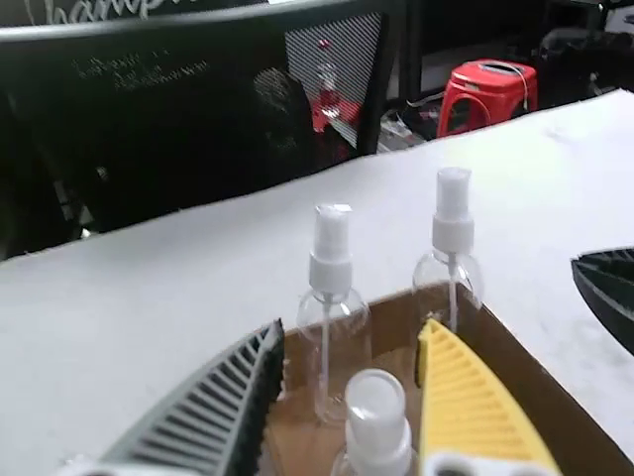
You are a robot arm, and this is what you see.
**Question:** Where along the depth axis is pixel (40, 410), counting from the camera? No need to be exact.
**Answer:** Roughly 322mm from the viewpoint.

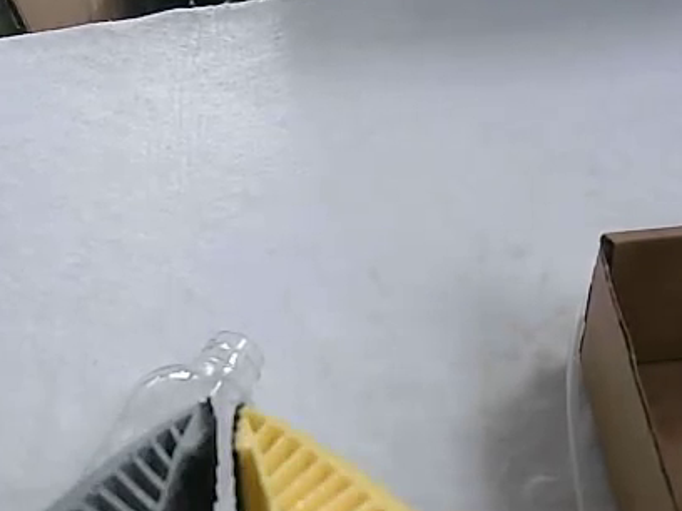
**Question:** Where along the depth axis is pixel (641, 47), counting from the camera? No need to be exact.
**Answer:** Roughly 372mm from the viewpoint.

